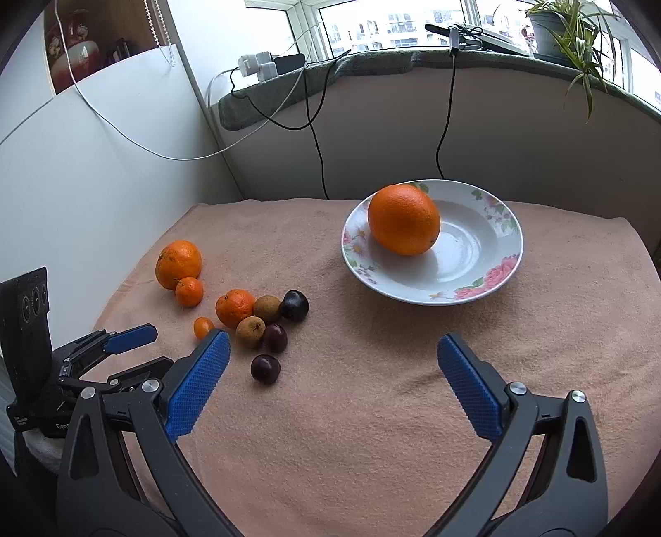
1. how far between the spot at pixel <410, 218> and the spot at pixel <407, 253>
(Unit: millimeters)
30 millimeters or so.
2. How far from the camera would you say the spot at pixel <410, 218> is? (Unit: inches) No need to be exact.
It's about 8 inches away.
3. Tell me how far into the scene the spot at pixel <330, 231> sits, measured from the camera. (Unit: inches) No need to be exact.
The depth is 12 inches.
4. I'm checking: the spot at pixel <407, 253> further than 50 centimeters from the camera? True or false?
False.
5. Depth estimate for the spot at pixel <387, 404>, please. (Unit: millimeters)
I'd say 154 millimeters.
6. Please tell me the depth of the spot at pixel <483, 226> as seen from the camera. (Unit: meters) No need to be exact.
Estimated at 0.23 meters.
